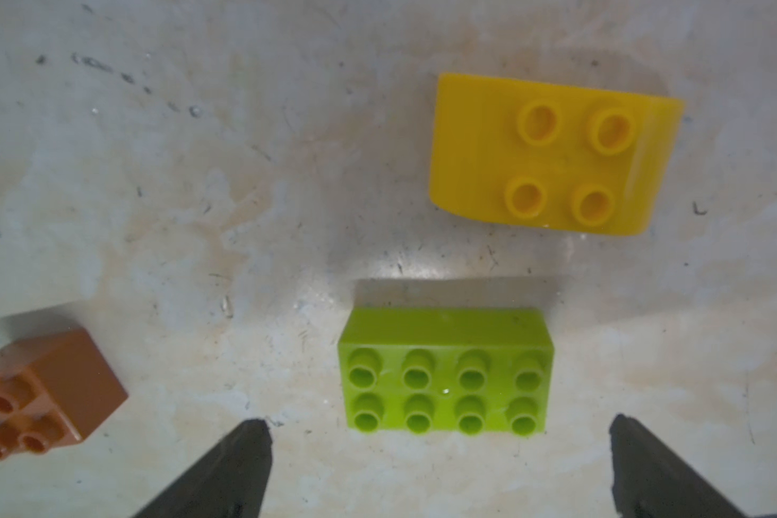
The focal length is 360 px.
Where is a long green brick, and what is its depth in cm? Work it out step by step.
Pixel: (439, 368)
Edge pixels: (341, 370), (550, 372)
Span in the image = √((550 − 341)² + (372 − 370)²) = 209 px
Physical span ≈ 5.9 cm
Distance = focal length × physical span ÷ span in the image = 360 × 5.9 ÷ 209 = 10.2 cm
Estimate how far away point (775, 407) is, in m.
0.13
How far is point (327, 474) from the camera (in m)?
0.15
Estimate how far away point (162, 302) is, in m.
0.12
